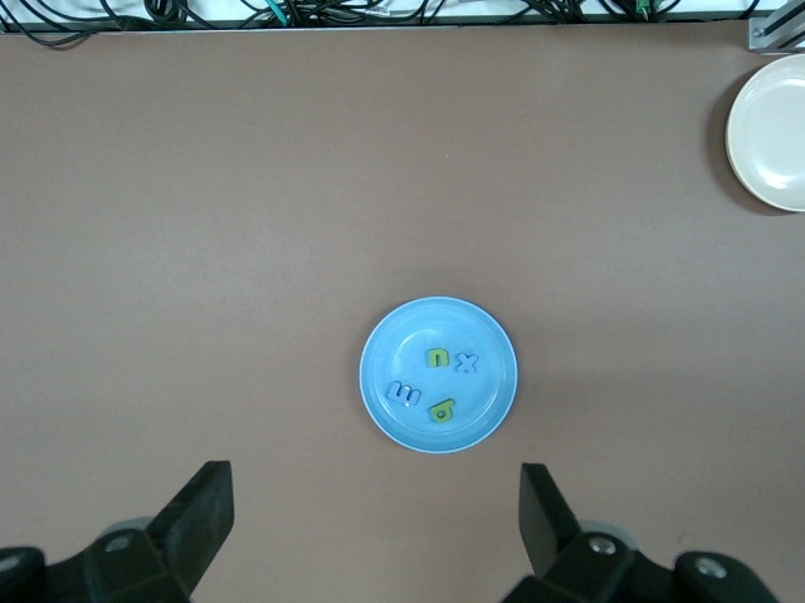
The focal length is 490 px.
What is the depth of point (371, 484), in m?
0.643
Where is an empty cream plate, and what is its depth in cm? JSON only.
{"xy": [755, 165], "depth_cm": 63.1}
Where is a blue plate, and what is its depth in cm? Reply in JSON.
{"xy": [415, 332], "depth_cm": 63.4}
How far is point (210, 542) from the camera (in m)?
0.134
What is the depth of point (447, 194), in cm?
63.7
